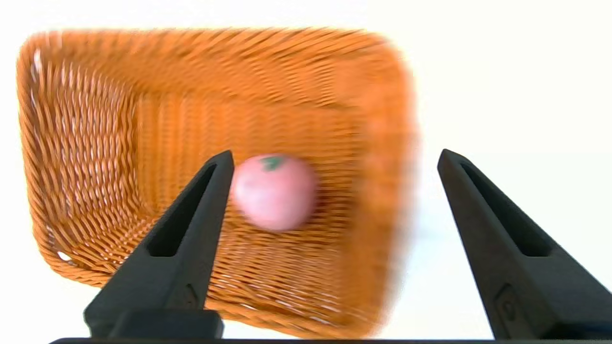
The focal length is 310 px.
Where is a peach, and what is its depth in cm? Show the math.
Location: (274, 192)
Endpoints: (270, 230), (277, 153)
Size in the image = √((277 − 270)² + (230 − 153)²) = 77 px
True size ≈ 6.2 cm
Depth = focal length × true size ÷ size in the image = 310 × 6.2 ÷ 77 = 25.0 cm
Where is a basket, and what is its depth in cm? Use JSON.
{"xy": [96, 157], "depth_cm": 28.8}
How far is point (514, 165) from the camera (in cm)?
24.1
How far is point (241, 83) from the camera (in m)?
0.266
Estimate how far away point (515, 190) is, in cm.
24.3
